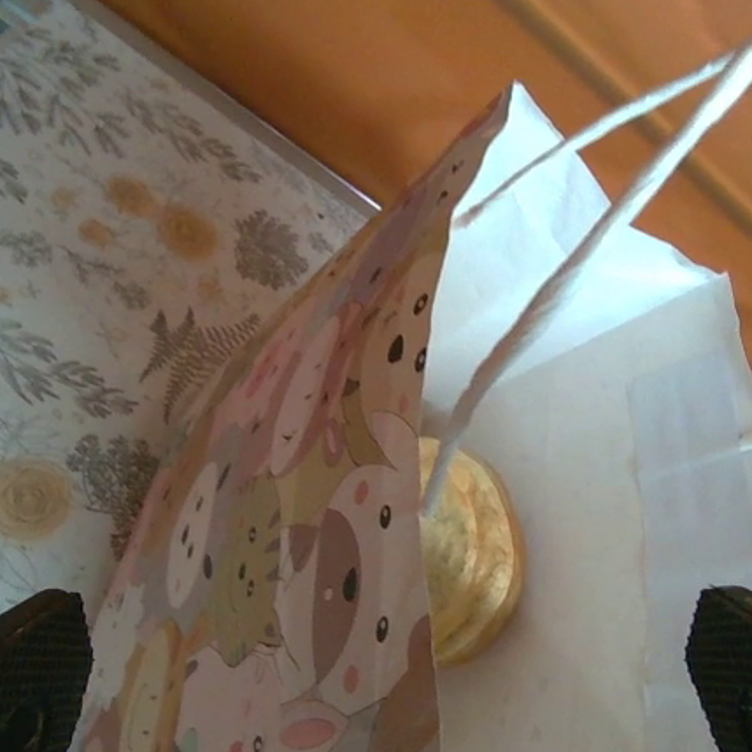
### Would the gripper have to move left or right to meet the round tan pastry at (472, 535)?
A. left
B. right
B. right

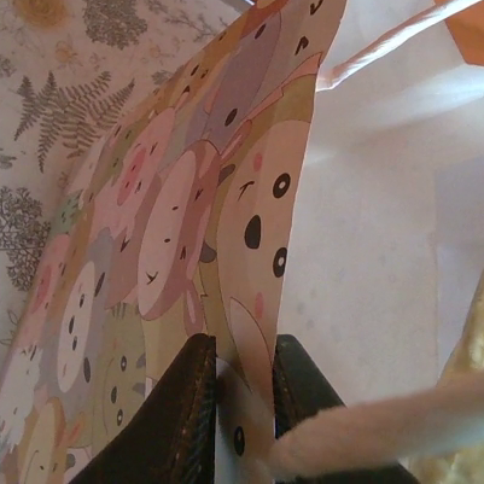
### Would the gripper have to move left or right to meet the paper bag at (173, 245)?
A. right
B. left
B. left

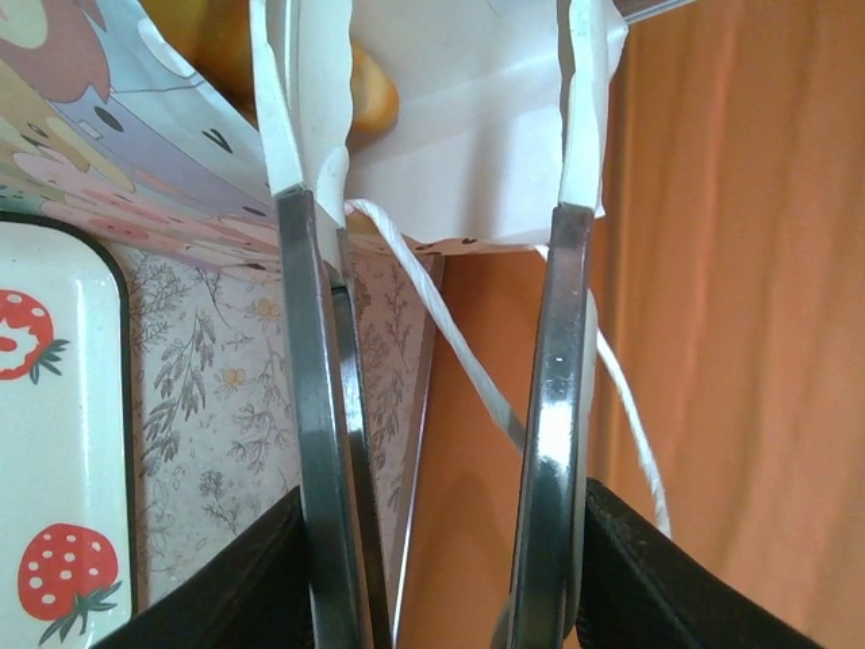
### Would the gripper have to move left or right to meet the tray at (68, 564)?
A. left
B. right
A. left

